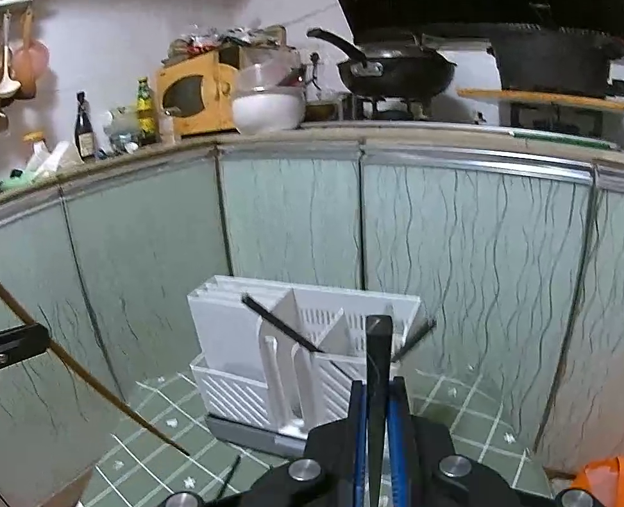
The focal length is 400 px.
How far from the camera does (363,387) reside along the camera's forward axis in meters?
0.114

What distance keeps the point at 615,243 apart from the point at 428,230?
0.352m

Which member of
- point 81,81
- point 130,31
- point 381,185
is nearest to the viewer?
point 381,185

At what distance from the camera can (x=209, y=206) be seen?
1062 millimetres

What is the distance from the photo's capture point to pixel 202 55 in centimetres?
120.3

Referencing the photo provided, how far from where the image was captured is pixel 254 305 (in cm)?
30.4

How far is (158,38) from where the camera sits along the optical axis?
134.0 cm

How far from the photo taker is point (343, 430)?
9.0cm

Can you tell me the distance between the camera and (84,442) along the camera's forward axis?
2.607 ft

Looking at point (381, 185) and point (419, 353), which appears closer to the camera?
point (381, 185)

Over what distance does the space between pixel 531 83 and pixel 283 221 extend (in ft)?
2.185

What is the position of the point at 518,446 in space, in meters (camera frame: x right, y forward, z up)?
(0.240, 0.378, -0.226)

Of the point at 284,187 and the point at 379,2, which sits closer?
the point at 284,187

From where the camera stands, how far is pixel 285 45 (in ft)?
4.811

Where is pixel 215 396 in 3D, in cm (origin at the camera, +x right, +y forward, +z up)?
(-11.5, 42.5, -16.1)

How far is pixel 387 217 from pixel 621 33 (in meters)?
0.860

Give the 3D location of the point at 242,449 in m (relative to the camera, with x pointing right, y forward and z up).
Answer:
(-0.090, 0.428, -0.231)

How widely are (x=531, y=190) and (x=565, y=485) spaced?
26.95 inches

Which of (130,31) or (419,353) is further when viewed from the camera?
(130,31)

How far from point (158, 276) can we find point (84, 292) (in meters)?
0.213

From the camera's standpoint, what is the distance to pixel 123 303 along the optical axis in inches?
34.86

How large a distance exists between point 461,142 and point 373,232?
0.869 feet

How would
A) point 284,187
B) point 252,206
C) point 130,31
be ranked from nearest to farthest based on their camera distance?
point 284,187 → point 252,206 → point 130,31
